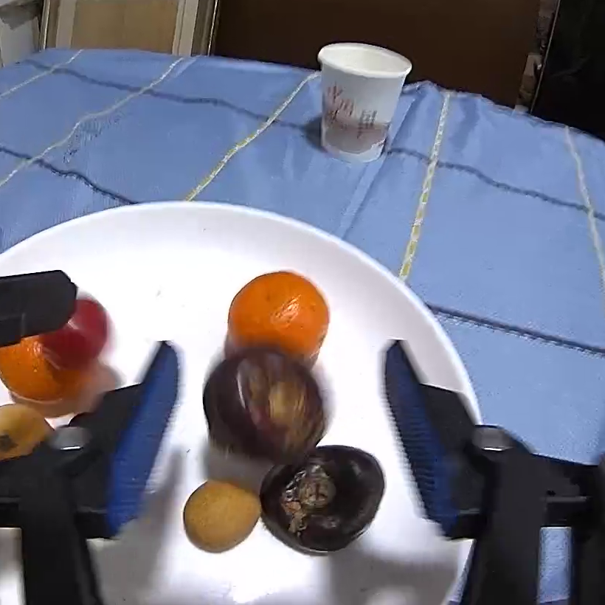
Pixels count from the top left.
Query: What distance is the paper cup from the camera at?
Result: around 33.3 centimeters
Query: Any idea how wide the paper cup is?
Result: around 6.2 centimeters
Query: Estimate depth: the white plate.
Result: around 24.5 centimeters
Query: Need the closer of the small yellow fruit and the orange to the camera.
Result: the small yellow fruit
